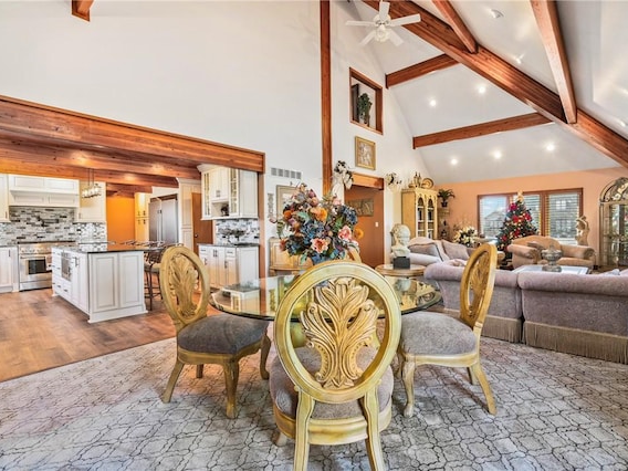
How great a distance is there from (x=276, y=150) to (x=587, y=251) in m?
5.78

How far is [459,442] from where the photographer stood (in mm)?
1656

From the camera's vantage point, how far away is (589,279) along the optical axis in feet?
8.37

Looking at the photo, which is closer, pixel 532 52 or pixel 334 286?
pixel 334 286

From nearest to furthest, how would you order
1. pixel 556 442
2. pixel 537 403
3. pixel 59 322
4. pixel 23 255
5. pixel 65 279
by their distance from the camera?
pixel 556 442
pixel 537 403
pixel 59 322
pixel 65 279
pixel 23 255

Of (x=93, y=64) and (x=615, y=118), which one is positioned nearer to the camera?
(x=93, y=64)

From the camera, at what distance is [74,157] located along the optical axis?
5.46 meters

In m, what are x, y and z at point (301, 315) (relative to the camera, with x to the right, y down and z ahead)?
(-0.05, 0.30, 1.21)

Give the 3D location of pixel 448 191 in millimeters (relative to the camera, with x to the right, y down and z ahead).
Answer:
(3718, -1206, 8740)

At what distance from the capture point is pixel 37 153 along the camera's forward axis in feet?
17.6

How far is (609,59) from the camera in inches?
127

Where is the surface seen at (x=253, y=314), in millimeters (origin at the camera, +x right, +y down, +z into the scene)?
(-302, 400, 1652)

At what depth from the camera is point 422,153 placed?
8.55 m

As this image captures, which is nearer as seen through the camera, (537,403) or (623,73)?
(537,403)

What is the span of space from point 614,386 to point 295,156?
501cm

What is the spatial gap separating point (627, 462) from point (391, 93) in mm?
7883

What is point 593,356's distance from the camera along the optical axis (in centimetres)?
261

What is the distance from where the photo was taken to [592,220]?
678cm

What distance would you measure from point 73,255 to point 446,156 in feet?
26.3

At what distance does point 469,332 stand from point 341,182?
486 cm

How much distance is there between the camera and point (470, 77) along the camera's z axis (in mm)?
6488

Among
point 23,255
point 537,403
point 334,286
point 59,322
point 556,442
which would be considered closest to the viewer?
point 334,286

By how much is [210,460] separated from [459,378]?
1758 millimetres
